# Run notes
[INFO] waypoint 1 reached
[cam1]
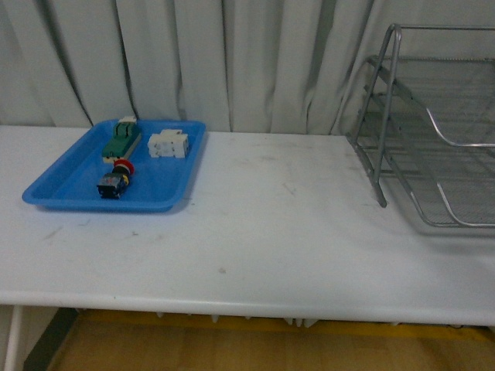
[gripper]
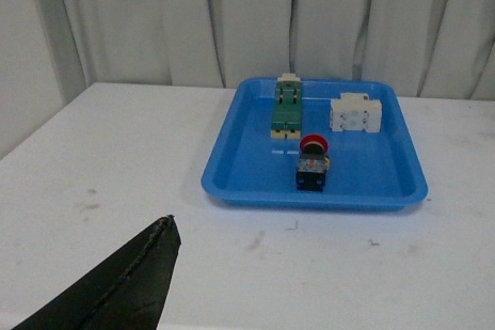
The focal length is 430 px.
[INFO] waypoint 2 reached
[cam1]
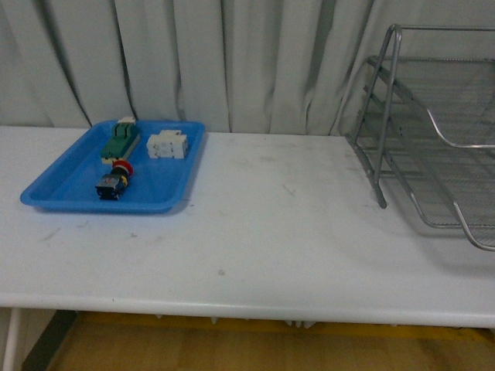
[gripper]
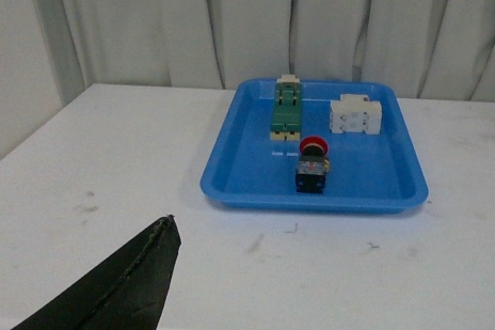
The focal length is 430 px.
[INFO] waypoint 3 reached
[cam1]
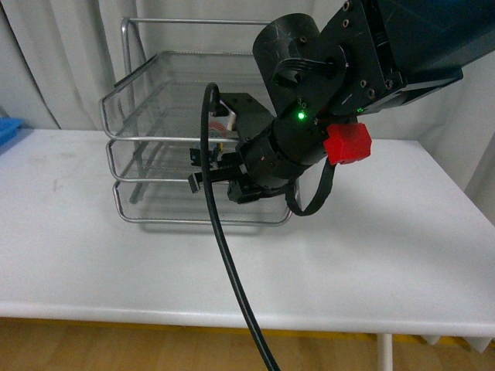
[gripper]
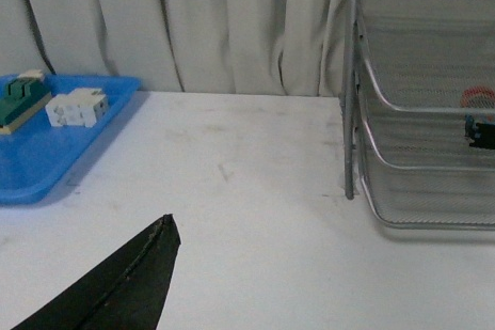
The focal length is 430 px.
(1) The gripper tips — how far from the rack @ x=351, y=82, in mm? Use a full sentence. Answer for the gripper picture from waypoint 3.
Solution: The distance separating the rack @ x=351, y=82 from the fingertips is 404 millimetres.
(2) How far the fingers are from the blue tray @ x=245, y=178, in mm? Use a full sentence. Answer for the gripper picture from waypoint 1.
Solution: The blue tray @ x=245, y=178 sits 444 millimetres from the gripper's fingertips.
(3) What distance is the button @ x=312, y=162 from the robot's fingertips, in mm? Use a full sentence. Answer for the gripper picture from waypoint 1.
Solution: Measured at the fingertips, my distance to the button @ x=312, y=162 is 411 millimetres.
